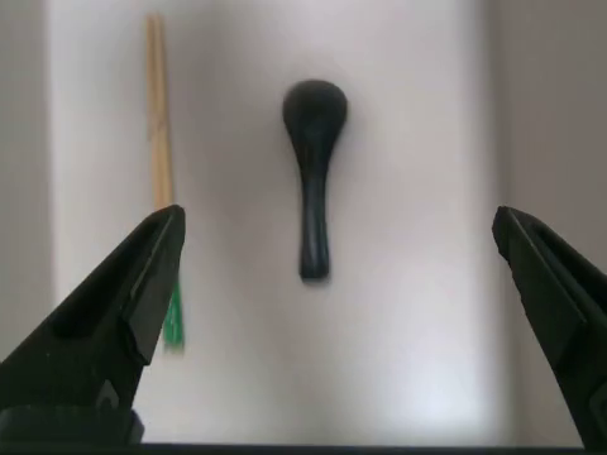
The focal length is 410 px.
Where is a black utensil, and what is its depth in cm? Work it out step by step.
Pixel: (315, 105)
Endpoints: (299, 275), (317, 81)
Apparent span = √((317 - 299)² + (275 - 81)²) = 195 px
Real span ≈ 13.3 cm
Distance = focal length · real span / apparent span = 410 · 13.3 / 195 = 28.0 cm
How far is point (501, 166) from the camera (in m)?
0.29
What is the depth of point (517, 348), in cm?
29.4
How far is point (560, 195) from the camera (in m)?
0.23
